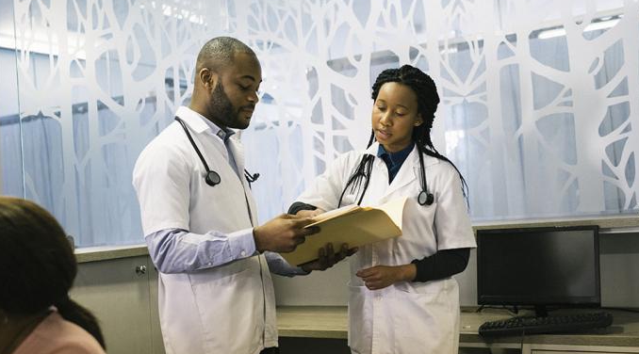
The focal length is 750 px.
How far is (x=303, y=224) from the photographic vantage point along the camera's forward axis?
1.87 meters

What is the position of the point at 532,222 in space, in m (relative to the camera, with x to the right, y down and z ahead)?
(0.86, 0.19, 3.04)

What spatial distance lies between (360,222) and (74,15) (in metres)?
2.11

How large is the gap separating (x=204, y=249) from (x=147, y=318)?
1.61 m

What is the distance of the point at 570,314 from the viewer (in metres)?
2.72

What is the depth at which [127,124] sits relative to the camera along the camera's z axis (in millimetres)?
3559

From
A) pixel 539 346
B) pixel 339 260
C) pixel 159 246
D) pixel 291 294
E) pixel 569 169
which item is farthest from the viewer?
pixel 291 294

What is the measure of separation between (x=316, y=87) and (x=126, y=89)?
0.91 m

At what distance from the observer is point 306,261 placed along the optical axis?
2.13m

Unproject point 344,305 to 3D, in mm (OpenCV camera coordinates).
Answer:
(117, 601, 3476)

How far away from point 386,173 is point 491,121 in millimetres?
1101

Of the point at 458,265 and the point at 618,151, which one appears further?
the point at 618,151

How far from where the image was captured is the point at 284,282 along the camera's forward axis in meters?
3.66

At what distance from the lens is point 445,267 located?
6.83 feet

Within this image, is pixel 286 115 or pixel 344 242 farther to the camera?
pixel 286 115

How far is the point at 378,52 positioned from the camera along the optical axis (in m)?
3.46

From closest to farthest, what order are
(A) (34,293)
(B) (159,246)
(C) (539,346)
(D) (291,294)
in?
(A) (34,293) < (B) (159,246) < (C) (539,346) < (D) (291,294)

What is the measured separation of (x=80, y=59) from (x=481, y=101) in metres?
1.81

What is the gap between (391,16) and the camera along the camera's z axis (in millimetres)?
3427

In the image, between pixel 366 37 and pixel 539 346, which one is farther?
pixel 366 37

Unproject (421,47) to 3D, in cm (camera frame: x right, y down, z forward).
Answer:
(46, -58, 336)

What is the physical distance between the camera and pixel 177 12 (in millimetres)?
3759

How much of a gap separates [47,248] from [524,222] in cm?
228
